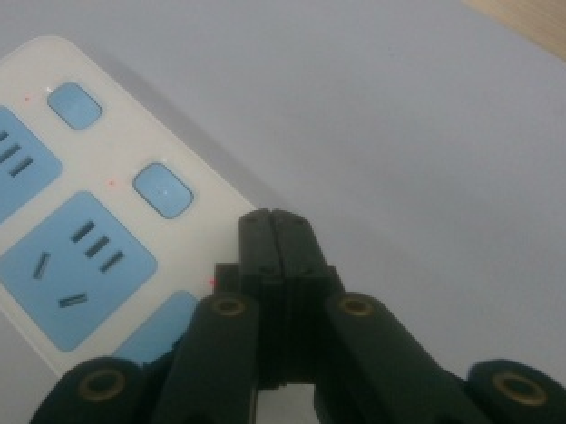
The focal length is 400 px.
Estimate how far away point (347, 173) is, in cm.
15.4
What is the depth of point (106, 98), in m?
0.13
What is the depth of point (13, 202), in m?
0.12
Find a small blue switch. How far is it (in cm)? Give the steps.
Pixel: (77, 107)
Edges: (62, 118), (86, 93)
Apparent span = √((86 − 62)² + (118 − 93)²) = 35 px
Physical span ≈ 1.1 cm
Depth = focal length × physical span / apparent span = 400 × 1.1 / 35 = 12.6 cm
